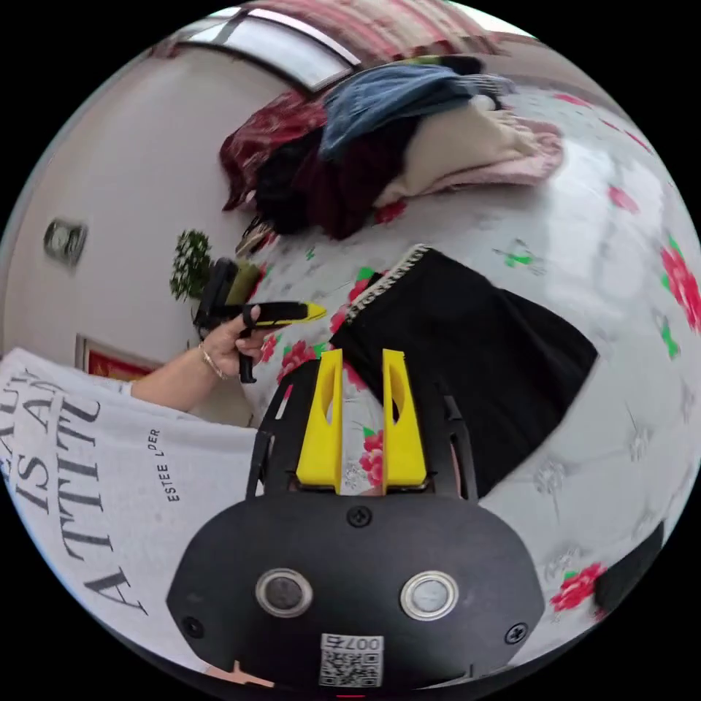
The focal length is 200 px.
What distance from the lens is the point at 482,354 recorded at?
0.226 m

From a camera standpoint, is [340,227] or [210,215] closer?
[340,227]

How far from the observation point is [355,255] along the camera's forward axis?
1.558 ft

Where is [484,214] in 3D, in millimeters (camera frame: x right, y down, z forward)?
(241, -262, 274)

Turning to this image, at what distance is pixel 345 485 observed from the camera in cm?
29.9

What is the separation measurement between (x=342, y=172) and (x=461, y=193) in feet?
0.959

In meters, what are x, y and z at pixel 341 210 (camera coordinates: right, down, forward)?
(-0.032, -0.414, 0.492)

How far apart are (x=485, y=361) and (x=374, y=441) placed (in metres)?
0.195

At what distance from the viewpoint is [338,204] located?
482mm

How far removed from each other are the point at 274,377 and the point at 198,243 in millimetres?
1149

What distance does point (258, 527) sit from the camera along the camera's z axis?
0.040 metres

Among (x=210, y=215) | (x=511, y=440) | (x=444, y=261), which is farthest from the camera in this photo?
(x=210, y=215)

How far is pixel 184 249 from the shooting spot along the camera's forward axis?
3.147ft

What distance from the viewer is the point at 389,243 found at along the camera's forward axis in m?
0.410

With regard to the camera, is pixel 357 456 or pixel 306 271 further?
pixel 306 271

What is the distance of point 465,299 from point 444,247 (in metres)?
0.127

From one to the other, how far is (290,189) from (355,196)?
30.7 cm

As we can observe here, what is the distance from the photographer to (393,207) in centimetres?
44.1

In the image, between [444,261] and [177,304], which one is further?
[177,304]

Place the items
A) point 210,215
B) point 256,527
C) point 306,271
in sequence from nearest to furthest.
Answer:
point 256,527 < point 306,271 < point 210,215

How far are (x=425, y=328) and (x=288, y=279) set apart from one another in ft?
1.895

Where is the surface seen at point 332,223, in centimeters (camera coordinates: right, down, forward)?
(-6.0, -39.7, 52.9)

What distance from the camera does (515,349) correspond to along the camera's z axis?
197mm
